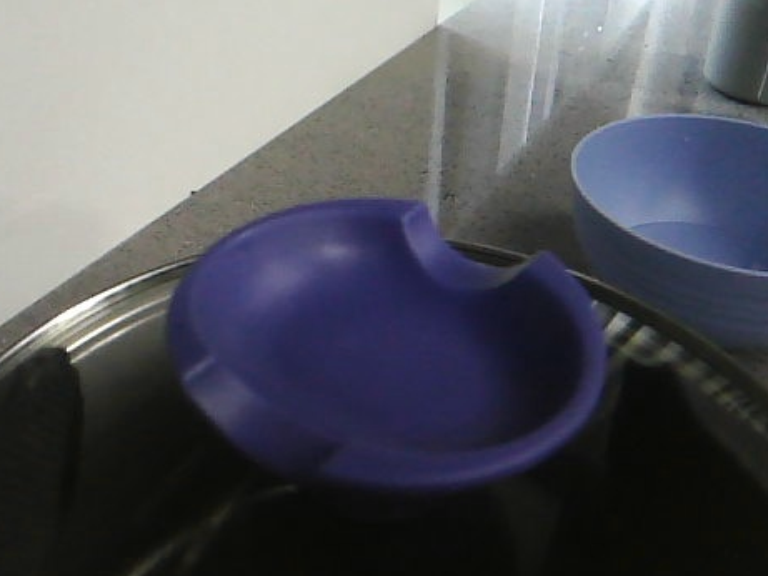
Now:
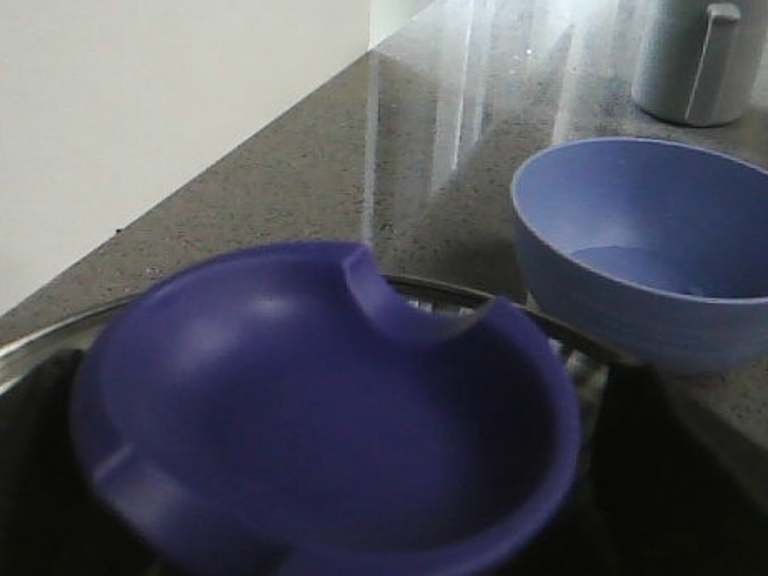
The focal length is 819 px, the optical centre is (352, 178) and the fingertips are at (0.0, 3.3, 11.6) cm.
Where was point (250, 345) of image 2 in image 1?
[318, 284]
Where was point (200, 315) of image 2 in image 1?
[275, 257]
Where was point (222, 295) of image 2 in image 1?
[294, 242]
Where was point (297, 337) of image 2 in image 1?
[360, 280]
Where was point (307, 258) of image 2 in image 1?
[369, 214]
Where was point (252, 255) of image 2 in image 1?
[319, 209]
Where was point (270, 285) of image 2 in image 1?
[337, 235]
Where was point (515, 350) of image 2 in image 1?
[552, 299]
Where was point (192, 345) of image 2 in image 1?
[268, 281]
